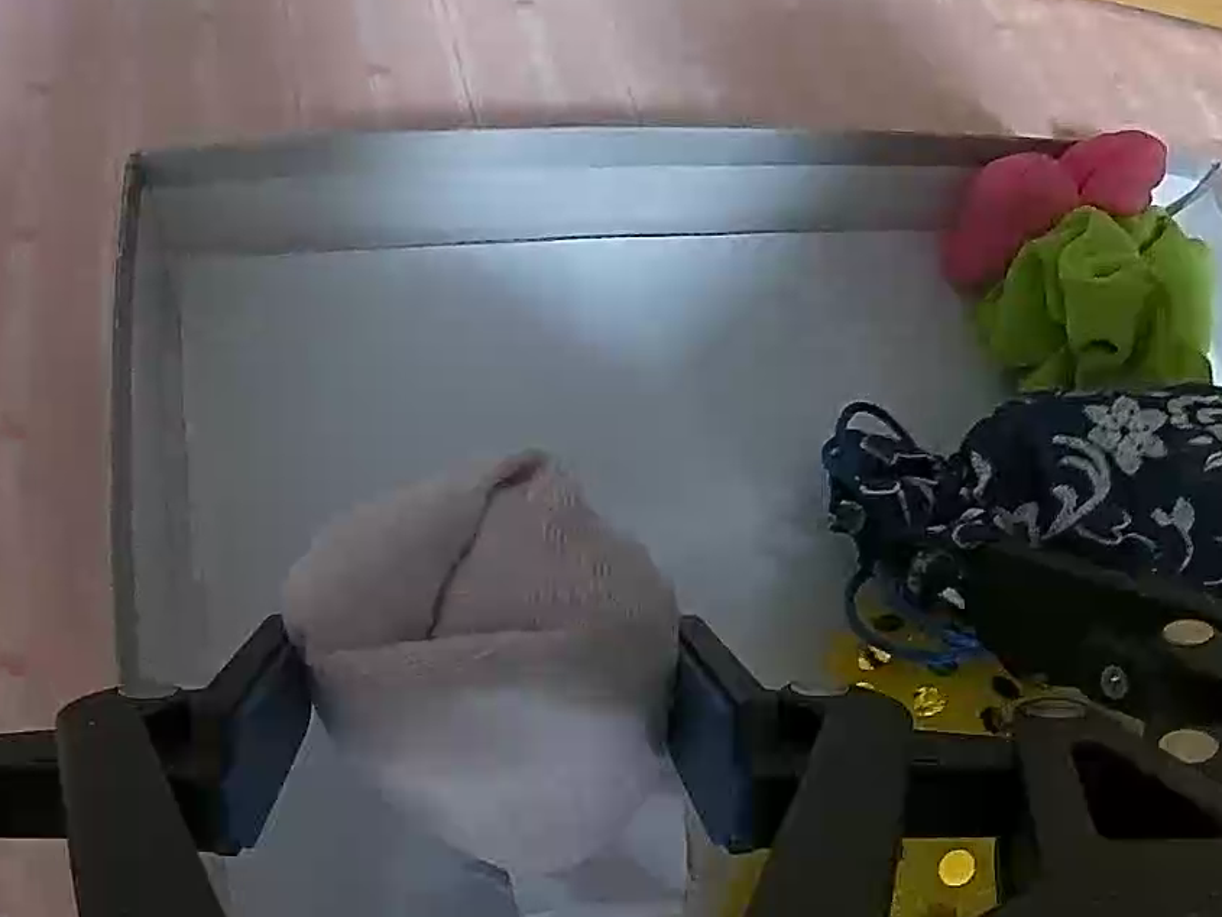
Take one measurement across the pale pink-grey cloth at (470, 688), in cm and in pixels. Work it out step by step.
Physical span ~ 4.4 cm
Endpoints: (373, 786), (624, 535)
Span in pixels = sqrt((624 - 373)**2 + (786 - 535)**2) = 355 px
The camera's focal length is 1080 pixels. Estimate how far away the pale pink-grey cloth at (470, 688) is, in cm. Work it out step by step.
Distance = focal length * physical span / span in pixels = 1080 * 4.4 / 355 = 13.4 cm
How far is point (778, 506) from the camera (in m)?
0.212
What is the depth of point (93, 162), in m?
0.235
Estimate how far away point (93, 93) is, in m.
0.246
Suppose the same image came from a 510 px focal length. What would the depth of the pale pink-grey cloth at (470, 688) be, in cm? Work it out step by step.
Distance = focal length * physical span / span in pixels = 510 * 4.4 / 355 = 6.3 cm
